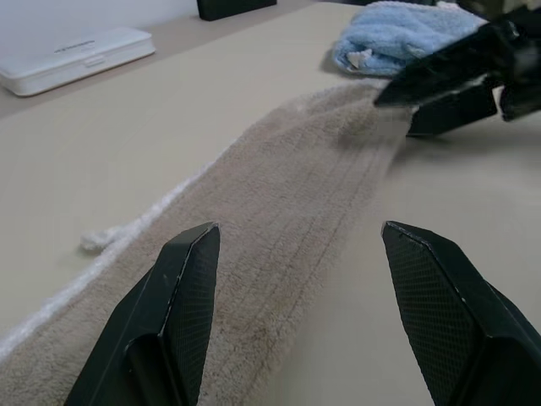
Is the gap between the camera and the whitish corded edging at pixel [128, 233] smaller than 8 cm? No.
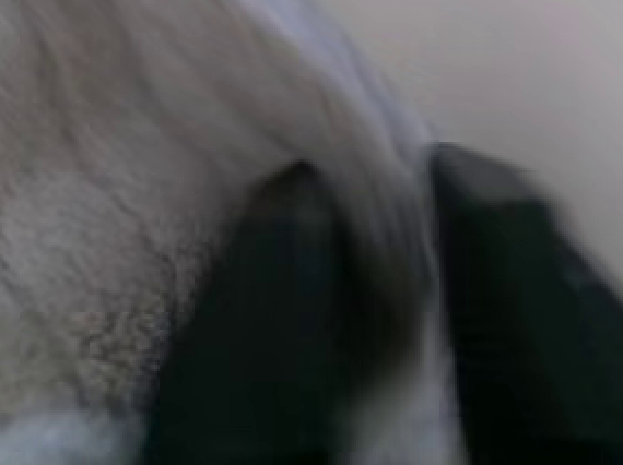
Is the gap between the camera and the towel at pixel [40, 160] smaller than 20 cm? Yes.
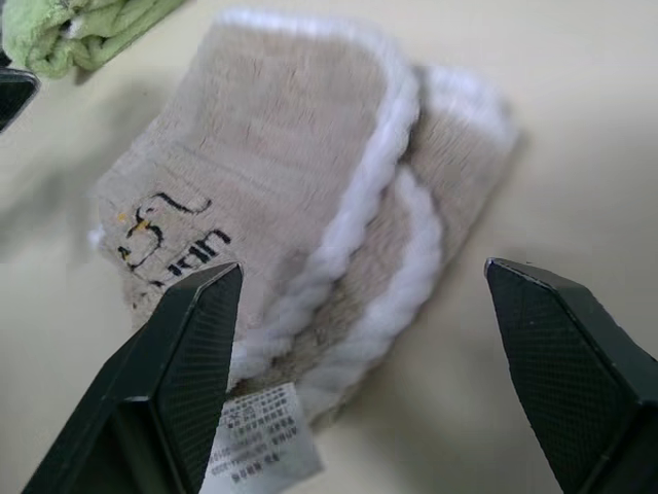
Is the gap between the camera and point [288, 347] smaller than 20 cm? Yes.
